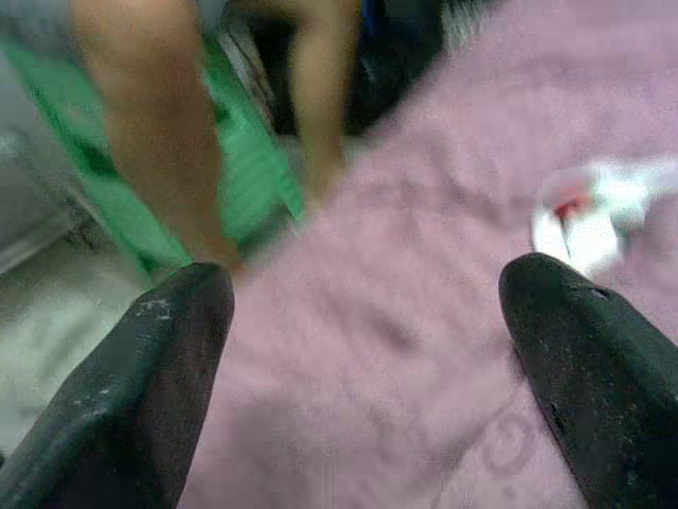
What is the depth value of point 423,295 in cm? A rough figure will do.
15 cm.

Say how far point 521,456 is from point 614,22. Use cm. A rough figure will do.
That's roughly 33 cm.

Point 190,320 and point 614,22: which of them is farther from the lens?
Point 614,22 is deeper.

